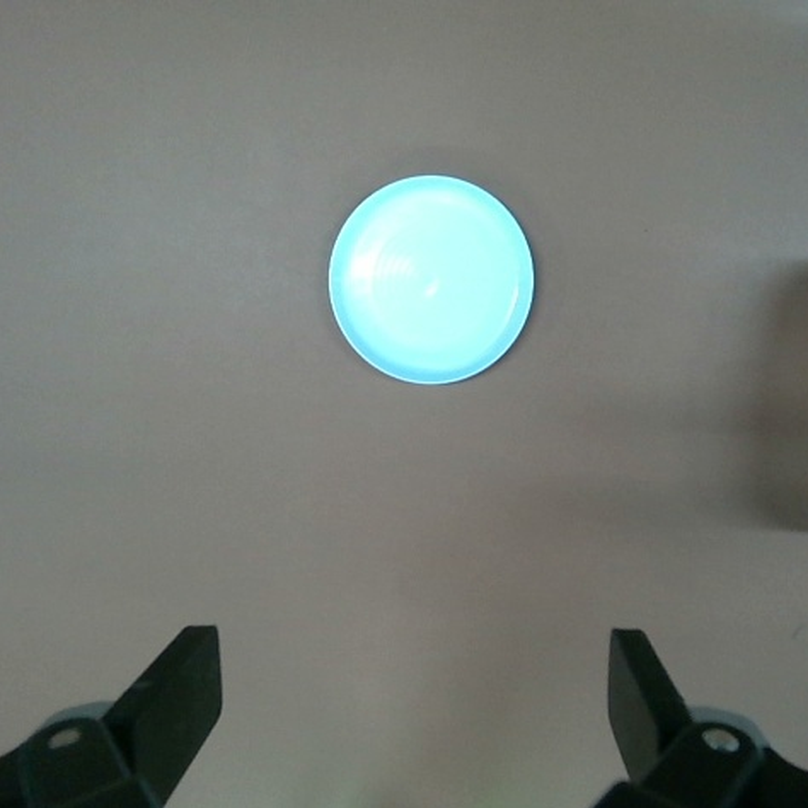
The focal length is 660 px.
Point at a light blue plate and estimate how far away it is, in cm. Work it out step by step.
Location: (428, 265)
Endpoints: (431, 176), (431, 382)
Apparent size = 382 - 176 = 206 px
Actual size ≈ 18.4 cm
Distance from the camera = focal length × actual size / apparent size = 660 × 18.4 / 206 = 59.0 cm
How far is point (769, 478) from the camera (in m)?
0.632
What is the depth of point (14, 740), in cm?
69.6
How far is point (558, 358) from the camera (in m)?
0.621
